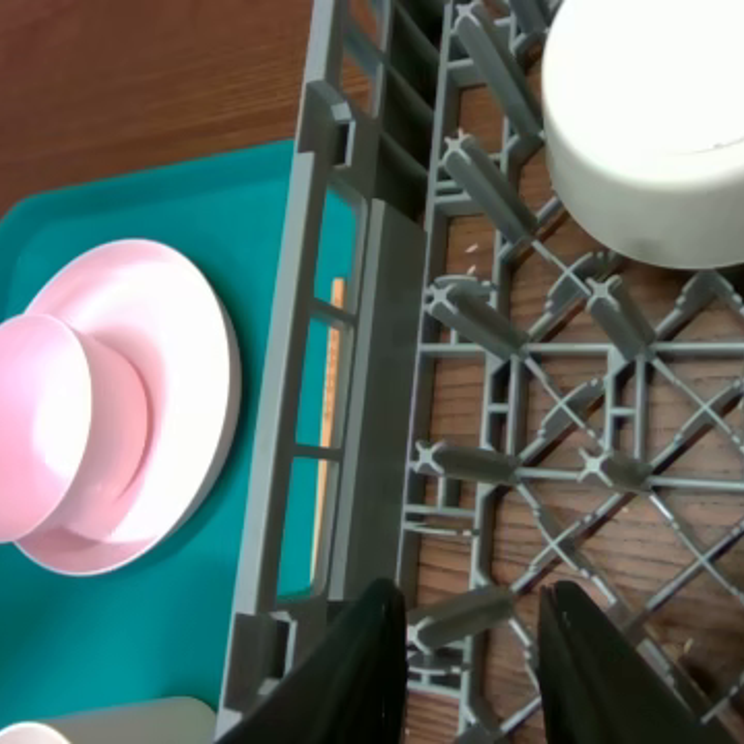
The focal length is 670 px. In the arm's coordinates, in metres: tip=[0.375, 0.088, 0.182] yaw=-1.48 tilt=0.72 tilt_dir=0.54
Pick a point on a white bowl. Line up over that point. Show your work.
White bowl: at (720, 96)
Going straight down, the gripper lands at: (638, 551)
Gap right in the picture ≈ 0.040 m
Gap up in the picture ≈ 0.131 m
Picture right, in the arm's axes = (cos(yaw), sin(yaw)) = (cos(-1.48), sin(-1.48)) = (0.091, -0.996)
Picture up, in the arm's axes = (-sin(yaw), cos(yaw)) = (0.996, 0.091)
Move = gap right × picture right + gap up × picture up = 0.040 × (0.091, -0.996) + 0.131 × (0.996, 0.091) = (0.134, -0.028) m
Goal = tip + move = (0.375, 0.088) + (0.134, -0.028) = (0.509, 0.060) m
Length of the move = √(0.134² + (-0.028)²) = 0.137 m
Lined up before moving (within 0.02 m)? 0.137 ≥ 0.02, so no
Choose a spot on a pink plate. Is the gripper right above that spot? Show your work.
Pink plate: at (129, 292)
Going straight down, the gripper lands at: (638, 551)
Gap right in the picture ≈ -0.289 m
Gap up in the picture ≈ 0.139 m
Picture right, in the arm's axes = (cos(yaw), sin(yaw)) = (cos(-1.48), sin(-1.48)) = (0.091, -0.996)
Picture up, in the arm's axes = (-sin(yaw), cos(yaw)) = (0.996, 0.091)
Move = gap right × picture right + gap up × picture up = -0.289 × (0.091, -0.996) + 0.139 × (0.996, 0.091) = (0.112, 0.300) m
Goal = tip + move = (0.375, 0.088) + (0.112, 0.300) = (0.487, 0.388) m
Length of the move = √(0.112² + 0.300²) = 0.320 m
Lined up (within 0.02 m)? 0.320 ≥ 0.02, so no
